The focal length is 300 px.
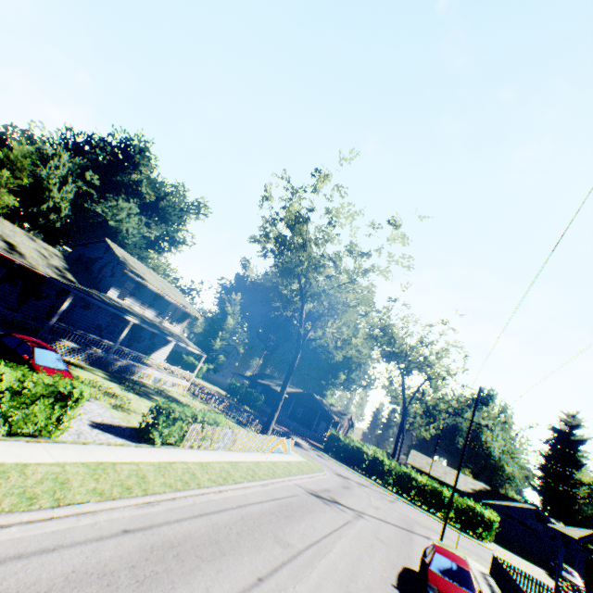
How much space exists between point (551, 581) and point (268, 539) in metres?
36.8

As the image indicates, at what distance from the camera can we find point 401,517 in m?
23.5

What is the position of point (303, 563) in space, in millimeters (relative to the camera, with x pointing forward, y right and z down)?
(9539, 224, 8600)

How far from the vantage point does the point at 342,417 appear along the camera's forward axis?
2114 inches

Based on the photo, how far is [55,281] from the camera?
2136 centimetres

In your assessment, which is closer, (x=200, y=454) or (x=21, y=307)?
(x=200, y=454)

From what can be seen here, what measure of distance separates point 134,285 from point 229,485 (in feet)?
74.4

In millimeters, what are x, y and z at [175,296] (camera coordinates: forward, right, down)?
(34062, -13891, -53)

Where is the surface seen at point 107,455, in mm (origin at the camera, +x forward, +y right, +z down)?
(10008, -6364, 5364)

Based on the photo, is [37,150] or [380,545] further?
[37,150]

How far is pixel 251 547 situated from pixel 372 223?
2034cm

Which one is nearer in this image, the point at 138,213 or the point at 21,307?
the point at 21,307

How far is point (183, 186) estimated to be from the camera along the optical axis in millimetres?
56188

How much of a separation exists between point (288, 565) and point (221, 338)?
56209 millimetres

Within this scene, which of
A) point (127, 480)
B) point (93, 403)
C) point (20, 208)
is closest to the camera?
point (127, 480)

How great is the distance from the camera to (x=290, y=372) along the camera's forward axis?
87.4 ft

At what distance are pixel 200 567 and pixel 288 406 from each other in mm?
51901

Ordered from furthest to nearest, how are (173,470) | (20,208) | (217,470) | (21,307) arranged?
(20,208) > (21,307) > (217,470) > (173,470)

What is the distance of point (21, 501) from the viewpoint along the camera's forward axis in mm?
6254

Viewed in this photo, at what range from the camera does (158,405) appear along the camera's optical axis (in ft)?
43.9

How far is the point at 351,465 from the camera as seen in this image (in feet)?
129

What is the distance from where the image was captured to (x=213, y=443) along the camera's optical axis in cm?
1644

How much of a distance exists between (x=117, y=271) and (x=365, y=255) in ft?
75.0
